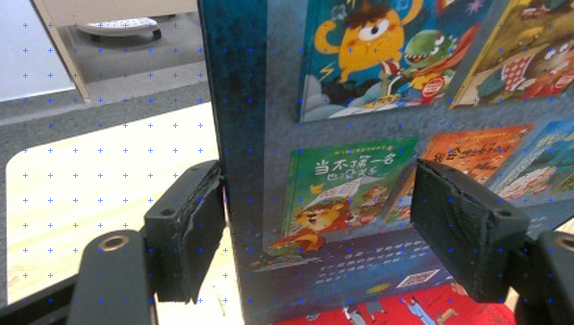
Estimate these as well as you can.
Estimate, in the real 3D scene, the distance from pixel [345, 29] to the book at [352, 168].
4.5 cm
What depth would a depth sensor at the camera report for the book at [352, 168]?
9.4 cm
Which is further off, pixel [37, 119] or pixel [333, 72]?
pixel [37, 119]
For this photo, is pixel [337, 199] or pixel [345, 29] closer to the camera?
pixel [345, 29]
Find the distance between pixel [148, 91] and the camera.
142.0 cm
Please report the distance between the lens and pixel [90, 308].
4.7 cm
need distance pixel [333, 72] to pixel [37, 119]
156.2 cm
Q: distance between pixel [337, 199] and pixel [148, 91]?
152.9 cm
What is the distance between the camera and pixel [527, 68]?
8.1 cm
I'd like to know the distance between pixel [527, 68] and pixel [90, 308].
11.5 cm
